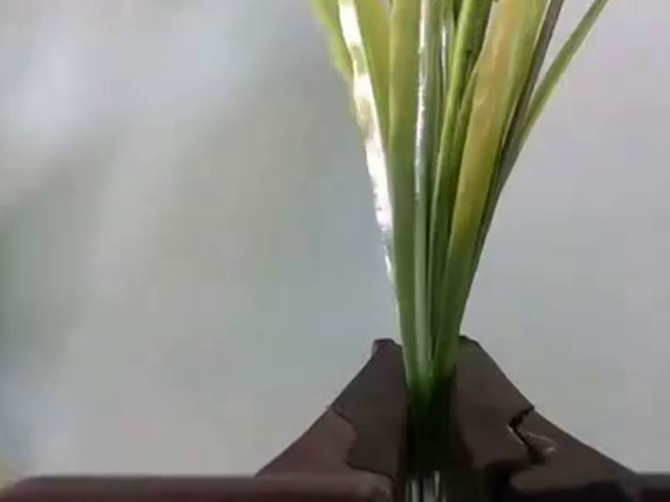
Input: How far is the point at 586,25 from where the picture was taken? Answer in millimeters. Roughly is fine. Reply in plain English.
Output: The camera sees the point at 586,25 at a depth of 166mm.
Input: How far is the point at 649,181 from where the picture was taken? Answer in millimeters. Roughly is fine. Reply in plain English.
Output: The camera sees the point at 649,181 at a depth of 166mm.
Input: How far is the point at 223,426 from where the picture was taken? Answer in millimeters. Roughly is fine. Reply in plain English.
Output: The camera sees the point at 223,426 at a depth of 169mm.
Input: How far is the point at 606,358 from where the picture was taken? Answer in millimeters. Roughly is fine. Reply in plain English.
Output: The camera sees the point at 606,358 at a depth of 168mm.
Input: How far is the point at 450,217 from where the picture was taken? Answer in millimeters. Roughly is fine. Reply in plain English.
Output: The camera sees the point at 450,217 at a depth of 86mm.
